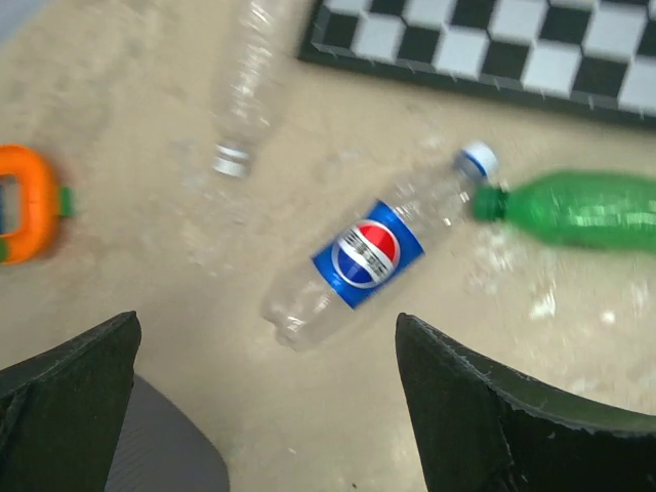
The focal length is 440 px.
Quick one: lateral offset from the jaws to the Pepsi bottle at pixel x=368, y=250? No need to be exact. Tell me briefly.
7 cm right.
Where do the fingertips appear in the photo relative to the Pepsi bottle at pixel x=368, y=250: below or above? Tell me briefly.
The fingertips appear below the Pepsi bottle at pixel x=368, y=250 in the photo.
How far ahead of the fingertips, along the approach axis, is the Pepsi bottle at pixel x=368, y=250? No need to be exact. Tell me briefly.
Estimated 15 cm.
